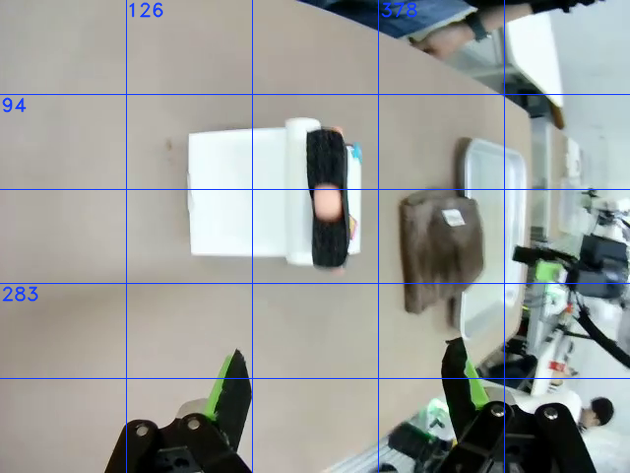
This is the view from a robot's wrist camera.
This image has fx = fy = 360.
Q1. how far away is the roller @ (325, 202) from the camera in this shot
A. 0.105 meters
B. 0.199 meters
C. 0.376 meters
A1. B.

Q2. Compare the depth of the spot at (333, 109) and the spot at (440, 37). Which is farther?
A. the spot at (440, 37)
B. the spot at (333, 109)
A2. A.

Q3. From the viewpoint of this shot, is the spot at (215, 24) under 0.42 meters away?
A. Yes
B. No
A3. A.

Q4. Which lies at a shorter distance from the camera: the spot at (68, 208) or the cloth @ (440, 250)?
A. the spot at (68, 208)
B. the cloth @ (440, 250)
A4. A.

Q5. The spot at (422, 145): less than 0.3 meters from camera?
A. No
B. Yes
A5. A.

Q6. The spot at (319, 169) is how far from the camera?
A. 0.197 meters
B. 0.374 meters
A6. A.

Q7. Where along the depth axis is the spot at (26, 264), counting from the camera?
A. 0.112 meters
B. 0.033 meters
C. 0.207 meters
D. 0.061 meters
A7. C.

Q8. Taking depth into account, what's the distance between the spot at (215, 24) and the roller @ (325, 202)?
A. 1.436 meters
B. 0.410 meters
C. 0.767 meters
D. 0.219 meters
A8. D.

